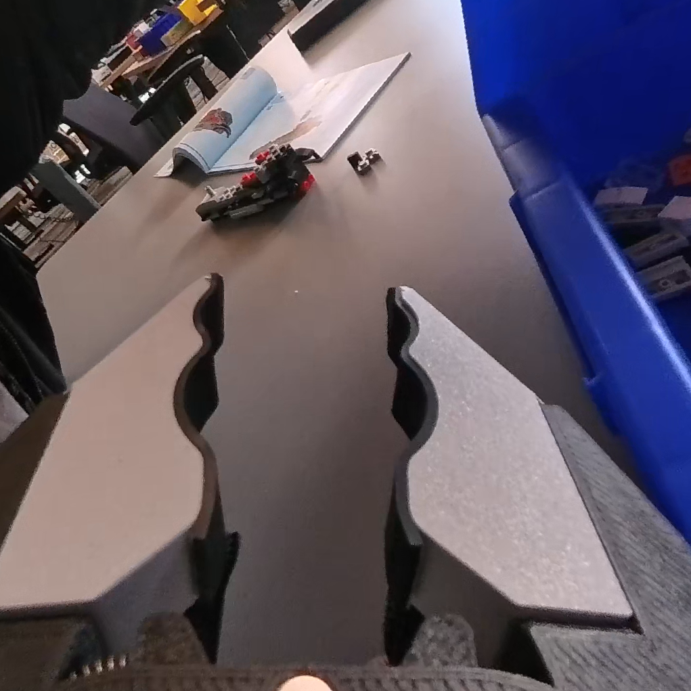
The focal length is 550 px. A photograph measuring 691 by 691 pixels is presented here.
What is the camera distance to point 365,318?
26.2 cm

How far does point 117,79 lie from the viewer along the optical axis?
325.1 cm

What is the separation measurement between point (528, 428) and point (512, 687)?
4.5cm

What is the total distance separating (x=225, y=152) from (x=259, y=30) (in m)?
1.99

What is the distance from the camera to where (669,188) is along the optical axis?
0.21 metres

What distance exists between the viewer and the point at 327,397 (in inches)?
9.45

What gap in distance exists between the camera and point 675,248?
18.3 centimetres

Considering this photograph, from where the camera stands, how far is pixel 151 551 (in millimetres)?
67

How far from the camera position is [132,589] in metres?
0.06

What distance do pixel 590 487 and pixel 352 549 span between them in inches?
4.67

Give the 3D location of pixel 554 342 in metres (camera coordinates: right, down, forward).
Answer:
(0.071, -0.001, 0.194)

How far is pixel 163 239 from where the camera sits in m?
0.50

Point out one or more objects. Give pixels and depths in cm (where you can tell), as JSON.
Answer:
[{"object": "grey tabletop", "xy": [304, 250], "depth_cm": 33.8}, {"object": "yellow plastic bin", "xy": [195, 8]}]

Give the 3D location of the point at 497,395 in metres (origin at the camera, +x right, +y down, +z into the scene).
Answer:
(0.026, 0.009, 0.099)
